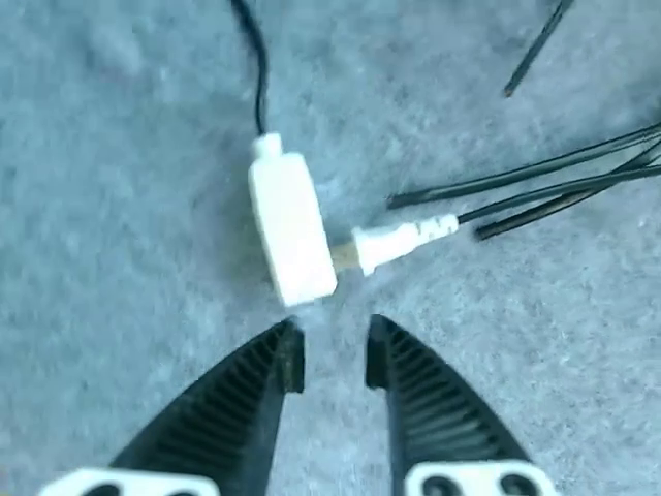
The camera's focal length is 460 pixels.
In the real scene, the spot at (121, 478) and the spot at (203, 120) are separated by 0.128 meters, point to point.
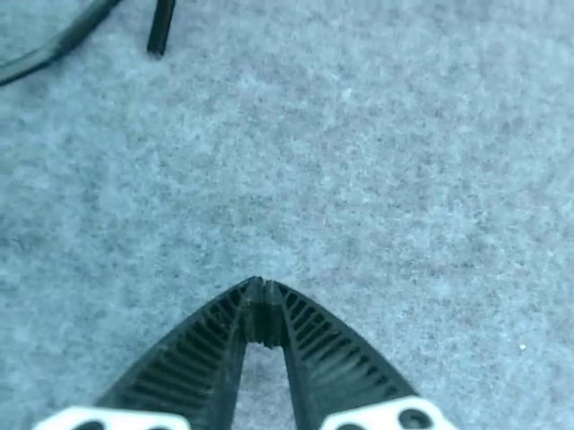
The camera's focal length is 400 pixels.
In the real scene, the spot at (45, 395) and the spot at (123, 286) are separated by 0.037 meters, point to point.
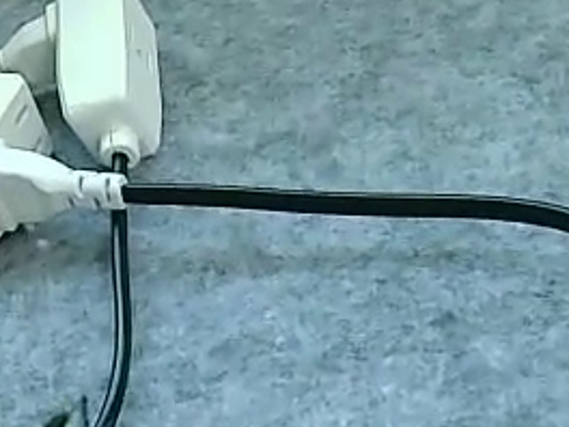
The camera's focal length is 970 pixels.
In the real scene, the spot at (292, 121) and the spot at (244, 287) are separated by 0.055 meters, point to point.
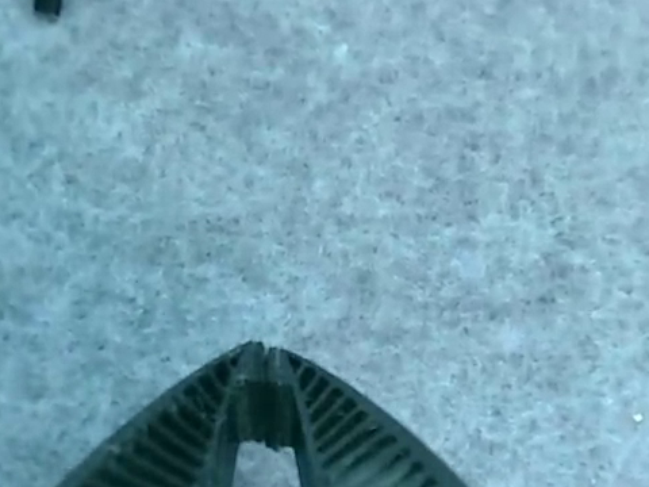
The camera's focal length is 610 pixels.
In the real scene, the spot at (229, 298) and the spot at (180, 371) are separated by 0.018 meters, point to point.
